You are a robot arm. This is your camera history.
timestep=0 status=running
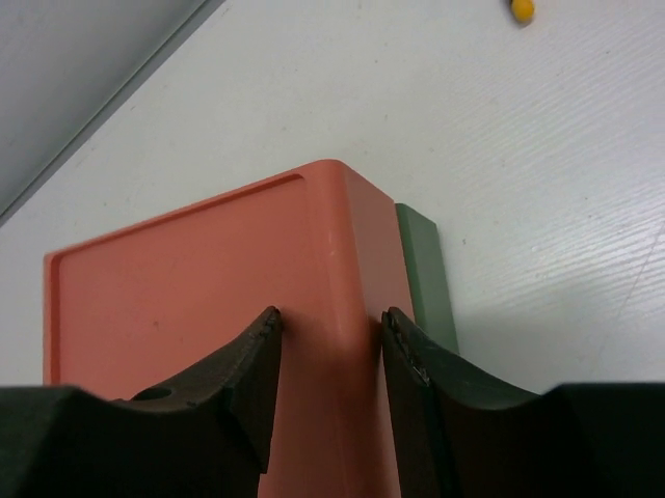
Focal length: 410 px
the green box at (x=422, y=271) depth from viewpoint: 20.6 centimetres
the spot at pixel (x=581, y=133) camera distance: 23.5 centimetres
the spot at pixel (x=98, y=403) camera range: 3.9 centimetres
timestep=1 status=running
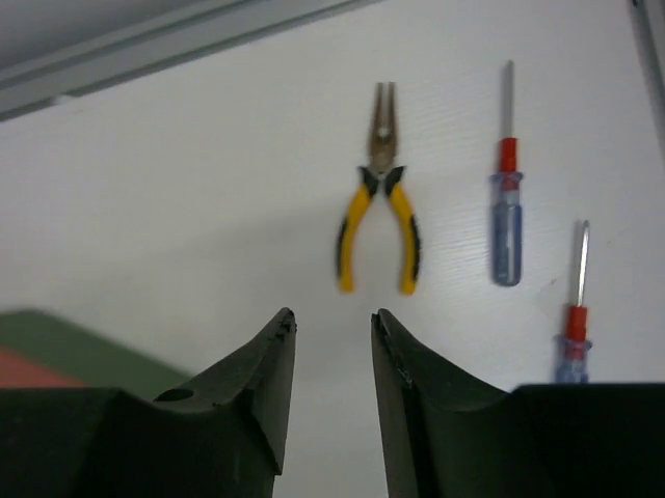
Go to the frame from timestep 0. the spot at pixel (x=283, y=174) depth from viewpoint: 15.2 centimetres
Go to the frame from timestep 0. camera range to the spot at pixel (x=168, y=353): 16.9 centimetres
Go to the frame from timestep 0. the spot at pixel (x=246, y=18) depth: 38.2 centimetres
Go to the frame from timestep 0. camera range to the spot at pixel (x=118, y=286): 19.3 centimetres
